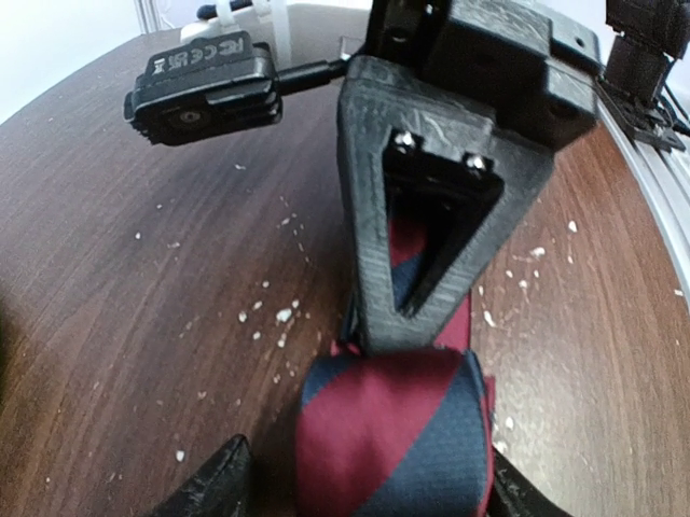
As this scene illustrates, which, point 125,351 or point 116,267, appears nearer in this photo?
point 125,351

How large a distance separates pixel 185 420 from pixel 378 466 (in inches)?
2.83

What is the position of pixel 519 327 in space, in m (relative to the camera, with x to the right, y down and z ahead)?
(0.062, 0.022, 0.125)

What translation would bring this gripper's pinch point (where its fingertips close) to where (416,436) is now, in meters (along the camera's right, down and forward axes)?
(0.011, -0.020, -0.028)

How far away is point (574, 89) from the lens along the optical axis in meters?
0.072

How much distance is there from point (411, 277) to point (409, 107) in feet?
0.166

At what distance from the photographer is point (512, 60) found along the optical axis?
0.072 m

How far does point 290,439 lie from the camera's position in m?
0.101

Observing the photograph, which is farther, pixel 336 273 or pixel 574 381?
pixel 336 273

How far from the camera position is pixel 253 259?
0.479ft

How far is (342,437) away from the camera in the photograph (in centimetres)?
6.9

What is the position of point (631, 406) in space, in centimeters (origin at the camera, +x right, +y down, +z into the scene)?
(10.3, 5.1, 10.1)

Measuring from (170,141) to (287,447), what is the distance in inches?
4.44

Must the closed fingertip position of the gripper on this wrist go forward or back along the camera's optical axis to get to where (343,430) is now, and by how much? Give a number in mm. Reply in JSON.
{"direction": "back", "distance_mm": 24}

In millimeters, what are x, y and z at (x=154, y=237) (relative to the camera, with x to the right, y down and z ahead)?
(-95, -15, 155)

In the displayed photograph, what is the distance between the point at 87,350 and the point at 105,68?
47.9 cm

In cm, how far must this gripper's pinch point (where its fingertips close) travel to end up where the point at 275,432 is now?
2.7

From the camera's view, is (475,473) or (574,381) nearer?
(475,473)

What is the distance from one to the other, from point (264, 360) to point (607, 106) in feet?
1.194

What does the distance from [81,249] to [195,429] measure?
4.74 inches

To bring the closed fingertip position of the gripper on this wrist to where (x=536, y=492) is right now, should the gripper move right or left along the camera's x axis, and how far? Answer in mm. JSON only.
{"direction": "right", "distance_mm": 38}

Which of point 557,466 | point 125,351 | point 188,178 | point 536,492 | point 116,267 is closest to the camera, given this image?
point 536,492

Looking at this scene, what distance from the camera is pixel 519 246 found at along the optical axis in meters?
0.152

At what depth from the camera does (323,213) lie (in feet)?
0.537

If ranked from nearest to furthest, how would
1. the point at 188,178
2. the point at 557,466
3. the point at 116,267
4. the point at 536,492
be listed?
the point at 536,492
the point at 557,466
the point at 116,267
the point at 188,178

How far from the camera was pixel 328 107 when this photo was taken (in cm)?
23.4

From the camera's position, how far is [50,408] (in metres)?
0.099
